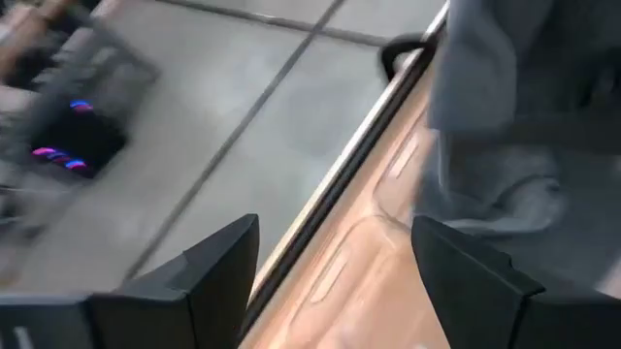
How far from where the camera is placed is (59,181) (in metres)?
2.541

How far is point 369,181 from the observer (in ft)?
1.628

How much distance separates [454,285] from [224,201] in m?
1.865

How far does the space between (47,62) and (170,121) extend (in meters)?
0.893

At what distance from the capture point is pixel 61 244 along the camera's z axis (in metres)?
2.365

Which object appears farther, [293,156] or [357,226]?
[293,156]

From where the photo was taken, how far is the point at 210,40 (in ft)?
9.545

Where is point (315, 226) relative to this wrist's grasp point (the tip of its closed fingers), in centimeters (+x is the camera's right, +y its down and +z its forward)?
(-0.6, 5.7, 38.1)

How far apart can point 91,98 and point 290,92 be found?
1992 millimetres

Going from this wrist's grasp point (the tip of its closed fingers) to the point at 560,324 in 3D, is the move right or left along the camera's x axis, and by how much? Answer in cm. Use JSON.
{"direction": "right", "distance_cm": 3.1}

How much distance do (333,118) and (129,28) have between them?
11.330 ft

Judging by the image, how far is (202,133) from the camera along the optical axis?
2.291 metres

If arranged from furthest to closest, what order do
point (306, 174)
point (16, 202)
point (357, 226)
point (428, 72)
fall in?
point (16, 202) > point (306, 174) > point (428, 72) > point (357, 226)

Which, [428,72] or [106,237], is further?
[106,237]

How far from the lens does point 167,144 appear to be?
2.402 meters

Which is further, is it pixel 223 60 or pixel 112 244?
pixel 223 60

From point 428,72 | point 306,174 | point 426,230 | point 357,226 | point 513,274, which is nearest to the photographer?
point 513,274

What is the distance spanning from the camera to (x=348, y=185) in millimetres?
506

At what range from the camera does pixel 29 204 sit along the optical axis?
2.840 metres

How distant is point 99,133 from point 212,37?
4.275 feet

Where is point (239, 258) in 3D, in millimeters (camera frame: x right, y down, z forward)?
(-20, 21, 83)

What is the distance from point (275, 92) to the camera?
215.7 cm

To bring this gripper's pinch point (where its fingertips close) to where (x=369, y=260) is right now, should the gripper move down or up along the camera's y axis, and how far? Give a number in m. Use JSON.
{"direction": "down", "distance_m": 0.097}

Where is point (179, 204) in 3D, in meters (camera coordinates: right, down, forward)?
(-0.857, 0.172, 2.021)

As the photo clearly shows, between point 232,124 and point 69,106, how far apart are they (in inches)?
49.99

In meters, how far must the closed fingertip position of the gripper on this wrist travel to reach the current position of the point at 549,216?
0.331

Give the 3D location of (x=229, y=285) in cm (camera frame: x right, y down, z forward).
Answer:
(-2.1, 2.7, 7.7)
